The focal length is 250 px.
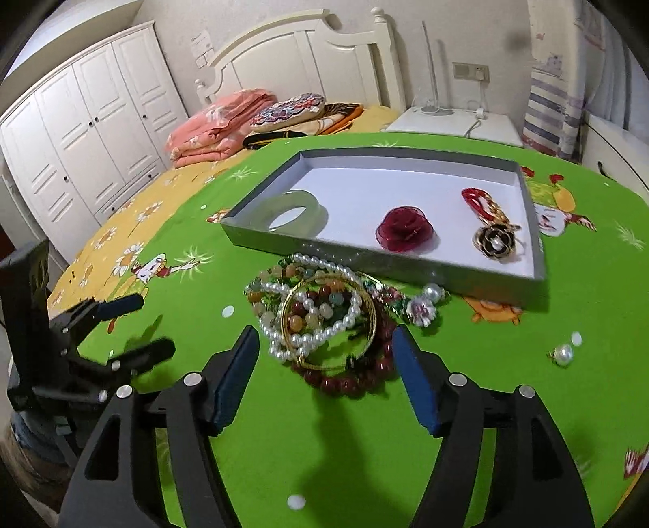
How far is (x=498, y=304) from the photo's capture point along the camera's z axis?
0.471ft

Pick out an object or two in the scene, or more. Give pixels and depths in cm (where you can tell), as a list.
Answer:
- gold bangle [324,317]
- red corded bracelet [479,201]
- dark red fabric rose [405,228]: 18.7 cm
- shallow grey cardboard tray [466,280]: 14.3 cm
- pale green jade bangle [295,211]

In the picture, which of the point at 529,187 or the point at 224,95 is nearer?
the point at 529,187

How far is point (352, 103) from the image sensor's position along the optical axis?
3.370 ft

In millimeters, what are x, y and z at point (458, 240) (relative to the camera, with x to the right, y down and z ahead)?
(110, -23, 188)

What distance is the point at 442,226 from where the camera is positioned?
20.4 centimetres

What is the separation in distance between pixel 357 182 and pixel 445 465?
0.945 ft

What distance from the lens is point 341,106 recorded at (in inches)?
40.13

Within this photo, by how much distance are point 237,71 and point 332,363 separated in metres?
1.87

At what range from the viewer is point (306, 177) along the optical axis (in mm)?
331

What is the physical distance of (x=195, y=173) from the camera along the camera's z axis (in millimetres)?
1167

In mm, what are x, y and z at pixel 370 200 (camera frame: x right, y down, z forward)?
(47, -71, 254)

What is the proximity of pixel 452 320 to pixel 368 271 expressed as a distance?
0.237 ft

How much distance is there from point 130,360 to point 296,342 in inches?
4.59

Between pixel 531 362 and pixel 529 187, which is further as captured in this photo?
pixel 529 187

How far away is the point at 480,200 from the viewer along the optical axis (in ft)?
0.69

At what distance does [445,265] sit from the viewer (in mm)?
143
